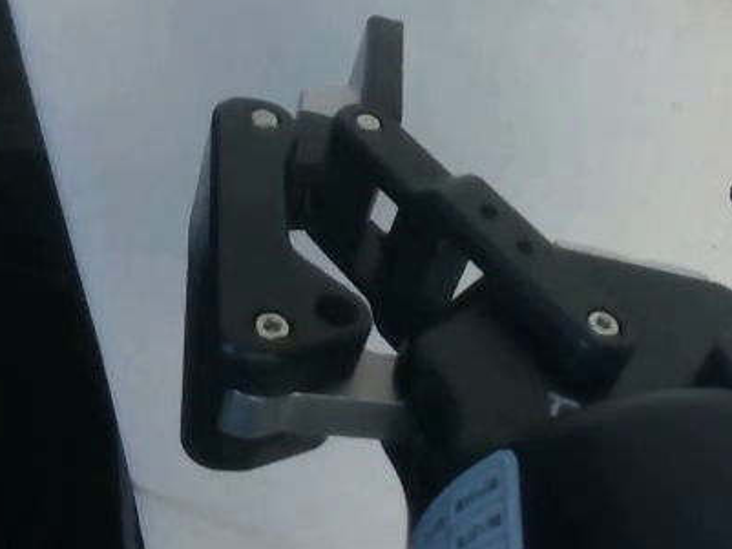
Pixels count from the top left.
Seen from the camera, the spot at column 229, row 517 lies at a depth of 60cm.
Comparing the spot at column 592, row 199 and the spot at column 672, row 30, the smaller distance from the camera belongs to the spot at column 672, row 30.
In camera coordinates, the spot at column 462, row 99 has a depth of 39cm.
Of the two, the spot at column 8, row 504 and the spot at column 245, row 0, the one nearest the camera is the spot at column 245, row 0.
